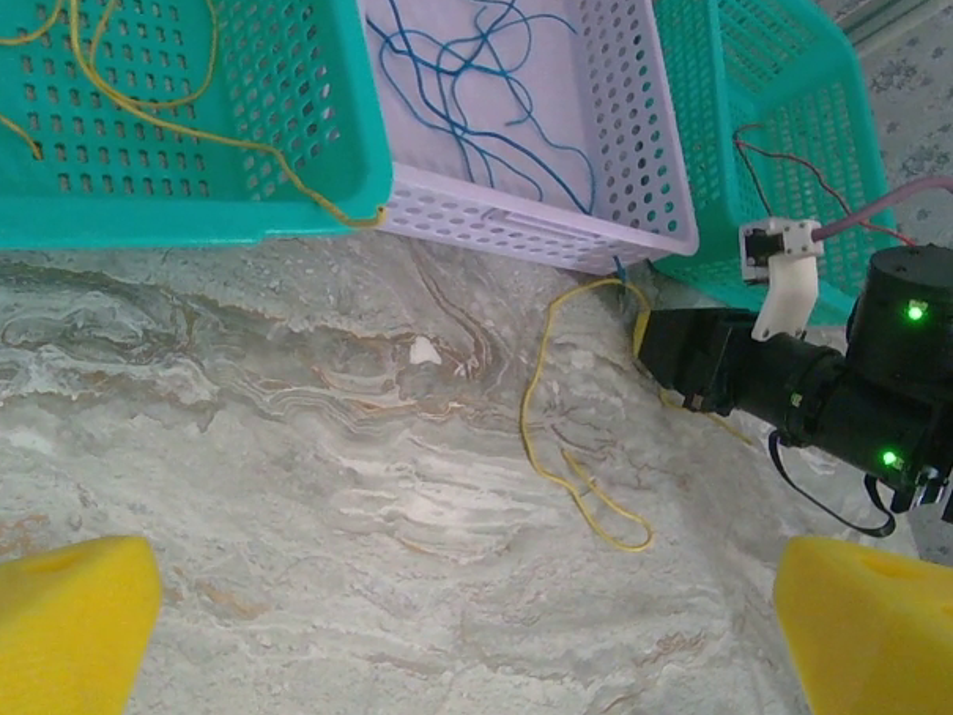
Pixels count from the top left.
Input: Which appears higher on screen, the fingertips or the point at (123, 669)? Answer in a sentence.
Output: In the photo, the fingertips appear higher than the point at (123, 669).
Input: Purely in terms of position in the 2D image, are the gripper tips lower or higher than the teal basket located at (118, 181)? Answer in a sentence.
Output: The gripper tips are lower in the 2D image.
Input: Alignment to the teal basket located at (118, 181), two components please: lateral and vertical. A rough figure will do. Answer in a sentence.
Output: The move is 17 cm left and 1 cm up.
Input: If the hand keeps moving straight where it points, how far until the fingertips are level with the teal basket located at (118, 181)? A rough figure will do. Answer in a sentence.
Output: It's 23 cm.
